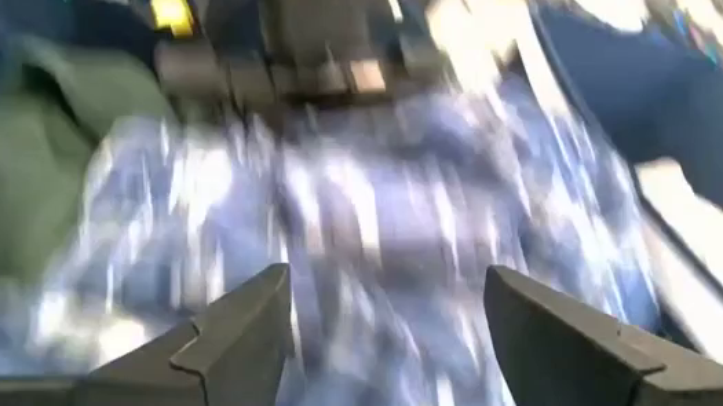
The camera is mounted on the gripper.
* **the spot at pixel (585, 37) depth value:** 48.2 cm
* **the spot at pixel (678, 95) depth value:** 56.8 cm
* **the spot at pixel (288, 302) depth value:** 9.6 cm
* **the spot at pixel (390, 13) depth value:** 23.2 cm
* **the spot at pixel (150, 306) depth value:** 18.2 cm
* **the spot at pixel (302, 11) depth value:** 22.6 cm
